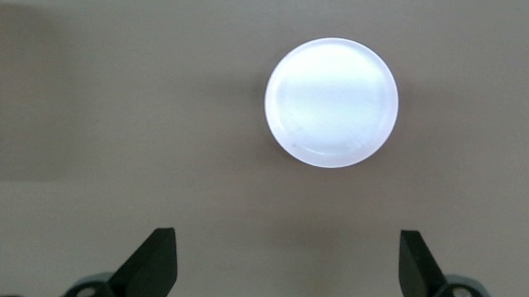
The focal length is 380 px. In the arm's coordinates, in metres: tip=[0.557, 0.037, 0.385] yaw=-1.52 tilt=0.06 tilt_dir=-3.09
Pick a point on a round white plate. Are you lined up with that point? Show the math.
Round white plate: at (330, 98)
Going straight down, the gripper lands at: (306, 97)
Error right in the picture: about 0.034 m
Error up in the picture: about -0.003 m
Picture right, in the arm's axes = (cos(yaw), sin(yaw)) = (cos(-1.52), sin(-1.52)) = (0.051, -0.999)
Picture up, in the arm's axes = (-sin(yaw), cos(yaw)) = (0.999, 0.051)
Move = error right * picture right + error up * picture up = 0.034 * (0.051, -0.999) + (-0.003) * (0.999, 0.051) = (-0.001, -0.034) m
Target = tip + move = (0.557, 0.037) + (-0.001, -0.034) = (0.556, 0.003) m
Length of the move = sqrt((-0.001)^2 + (-0.034)^2) = 0.034 m
Lined up (within 0.02 m)? 0.034 >= 0.02, so no
